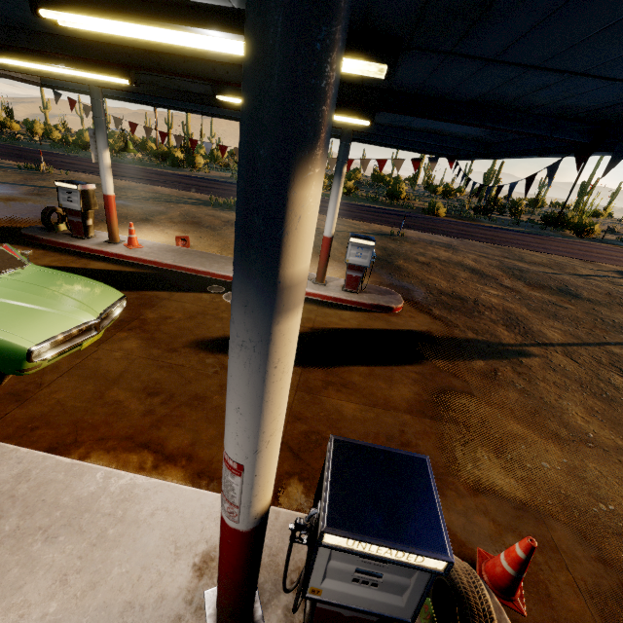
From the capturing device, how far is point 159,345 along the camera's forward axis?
5.57 meters

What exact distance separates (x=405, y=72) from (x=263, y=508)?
392 centimetres

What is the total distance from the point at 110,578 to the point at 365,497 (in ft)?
7.49

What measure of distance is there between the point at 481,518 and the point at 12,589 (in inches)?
174

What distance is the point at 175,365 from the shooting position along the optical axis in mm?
5156

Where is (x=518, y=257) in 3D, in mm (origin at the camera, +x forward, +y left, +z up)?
(15938, -10583, 2764)

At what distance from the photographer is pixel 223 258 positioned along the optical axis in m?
9.60

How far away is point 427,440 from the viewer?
463 cm

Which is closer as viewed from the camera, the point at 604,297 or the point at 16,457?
the point at 16,457

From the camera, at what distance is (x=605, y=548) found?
359 centimetres

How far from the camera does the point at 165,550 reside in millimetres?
2699

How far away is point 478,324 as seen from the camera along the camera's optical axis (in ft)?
28.2

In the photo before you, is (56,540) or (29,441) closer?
(56,540)

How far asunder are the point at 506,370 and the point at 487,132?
4757 millimetres

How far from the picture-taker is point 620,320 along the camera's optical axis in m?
10.2

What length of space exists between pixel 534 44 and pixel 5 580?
539cm

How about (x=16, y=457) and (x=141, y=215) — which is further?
(x=141, y=215)

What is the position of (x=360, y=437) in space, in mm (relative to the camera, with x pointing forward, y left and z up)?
(4461, -704, -1805)

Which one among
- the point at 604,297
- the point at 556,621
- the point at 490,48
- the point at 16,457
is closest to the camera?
the point at 490,48

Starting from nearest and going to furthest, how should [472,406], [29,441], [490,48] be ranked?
[490,48]
[29,441]
[472,406]

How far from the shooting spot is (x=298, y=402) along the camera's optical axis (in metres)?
4.90

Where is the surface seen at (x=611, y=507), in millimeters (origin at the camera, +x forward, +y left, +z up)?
(4062, -3917, -2558)

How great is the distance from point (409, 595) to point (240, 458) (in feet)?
4.45
